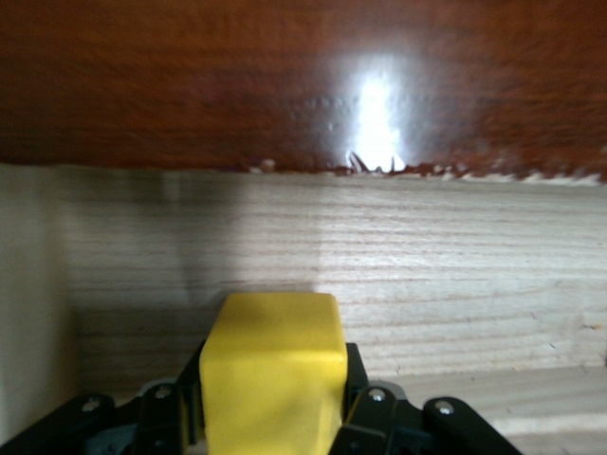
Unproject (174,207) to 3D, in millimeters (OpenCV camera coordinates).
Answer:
(-59, -10, 164)

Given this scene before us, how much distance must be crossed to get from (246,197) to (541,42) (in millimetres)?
120

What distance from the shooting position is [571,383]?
192mm

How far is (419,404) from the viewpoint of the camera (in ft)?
0.57

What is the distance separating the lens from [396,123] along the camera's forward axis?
88mm

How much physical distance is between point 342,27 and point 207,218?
10.7 cm

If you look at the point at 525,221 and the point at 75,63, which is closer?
the point at 75,63

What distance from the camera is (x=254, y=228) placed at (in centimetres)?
17.0

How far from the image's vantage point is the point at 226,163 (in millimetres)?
85

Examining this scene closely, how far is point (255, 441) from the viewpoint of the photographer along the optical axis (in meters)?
0.12

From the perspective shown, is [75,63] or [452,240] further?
[452,240]

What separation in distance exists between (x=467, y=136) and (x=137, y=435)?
0.11m

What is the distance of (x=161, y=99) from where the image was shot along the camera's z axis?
0.268 ft

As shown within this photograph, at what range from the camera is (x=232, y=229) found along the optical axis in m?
0.17

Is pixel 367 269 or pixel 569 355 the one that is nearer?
pixel 367 269

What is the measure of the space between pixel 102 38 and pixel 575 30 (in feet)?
0.36

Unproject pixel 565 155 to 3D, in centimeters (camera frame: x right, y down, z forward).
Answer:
(6.7, -1.9, 9.3)

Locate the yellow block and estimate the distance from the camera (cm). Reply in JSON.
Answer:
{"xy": [273, 366], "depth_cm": 11.8}
